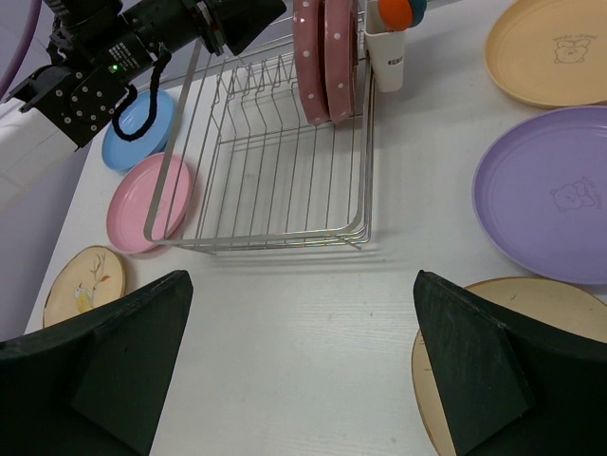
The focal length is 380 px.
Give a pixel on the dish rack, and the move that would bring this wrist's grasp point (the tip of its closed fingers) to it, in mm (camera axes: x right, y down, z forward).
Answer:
(266, 180), offset (-54, -92, 441)

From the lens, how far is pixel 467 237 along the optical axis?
42.6cm

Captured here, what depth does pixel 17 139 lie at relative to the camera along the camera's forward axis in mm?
322

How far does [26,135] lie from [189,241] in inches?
7.77

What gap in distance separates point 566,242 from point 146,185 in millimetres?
665

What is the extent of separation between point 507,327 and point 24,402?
9.8 centimetres

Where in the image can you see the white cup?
(387, 57)

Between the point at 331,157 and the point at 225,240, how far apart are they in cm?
21.0

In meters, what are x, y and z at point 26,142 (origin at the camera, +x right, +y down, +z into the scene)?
(-0.243, -0.074, 0.328)

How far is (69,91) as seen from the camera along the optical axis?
0.34 metres

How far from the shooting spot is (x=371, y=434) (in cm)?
39.3

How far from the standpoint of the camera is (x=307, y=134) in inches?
23.18

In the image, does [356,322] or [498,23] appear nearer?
[356,322]

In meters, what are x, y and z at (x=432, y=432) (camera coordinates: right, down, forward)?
(0.124, 0.194, 0.349)

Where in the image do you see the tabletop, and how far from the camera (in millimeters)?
[313, 323], 469 millimeters

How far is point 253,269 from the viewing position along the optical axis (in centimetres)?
54.0

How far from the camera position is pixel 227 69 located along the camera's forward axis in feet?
2.44

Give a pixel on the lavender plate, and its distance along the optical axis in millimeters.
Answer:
[550, 190], 402 millimeters

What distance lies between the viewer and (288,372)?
0.46 m

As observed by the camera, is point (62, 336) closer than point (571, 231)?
Yes

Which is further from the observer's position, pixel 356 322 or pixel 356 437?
pixel 356 322
